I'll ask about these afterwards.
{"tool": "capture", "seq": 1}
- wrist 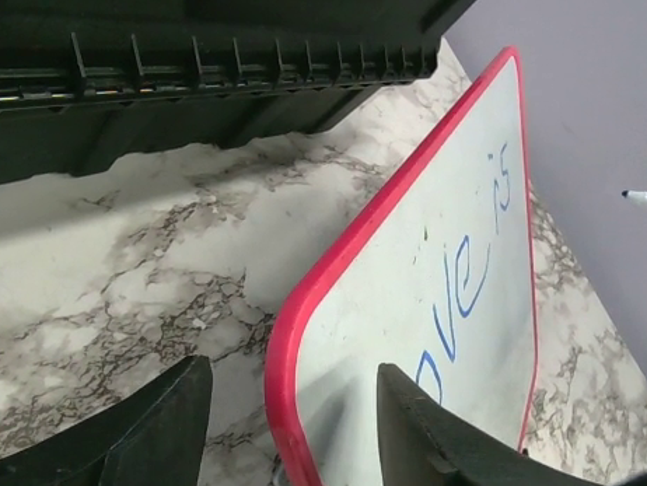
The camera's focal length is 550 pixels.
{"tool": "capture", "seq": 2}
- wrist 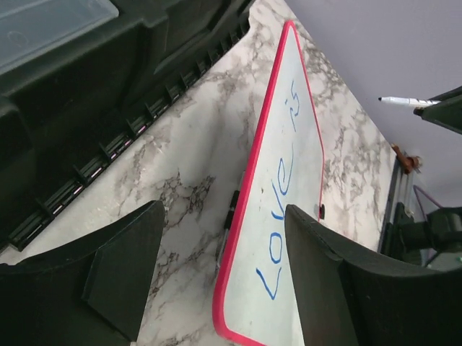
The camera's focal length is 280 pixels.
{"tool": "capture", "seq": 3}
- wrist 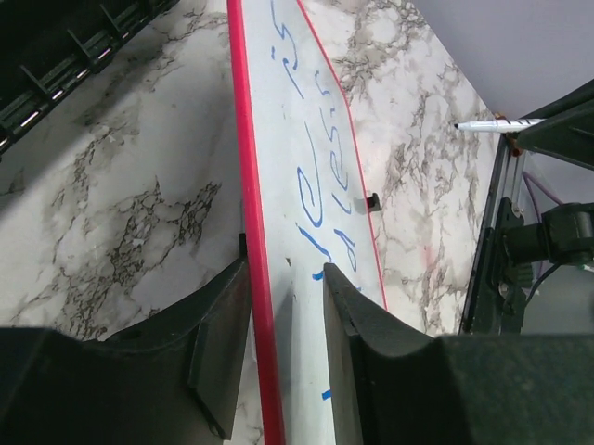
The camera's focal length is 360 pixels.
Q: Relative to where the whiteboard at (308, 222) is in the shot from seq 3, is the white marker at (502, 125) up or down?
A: up
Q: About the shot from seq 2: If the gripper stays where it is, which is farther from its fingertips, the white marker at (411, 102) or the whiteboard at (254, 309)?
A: white marker
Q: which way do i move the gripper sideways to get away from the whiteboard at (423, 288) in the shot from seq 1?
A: left
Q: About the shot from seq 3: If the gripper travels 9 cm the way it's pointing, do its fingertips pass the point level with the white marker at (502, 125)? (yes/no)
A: no
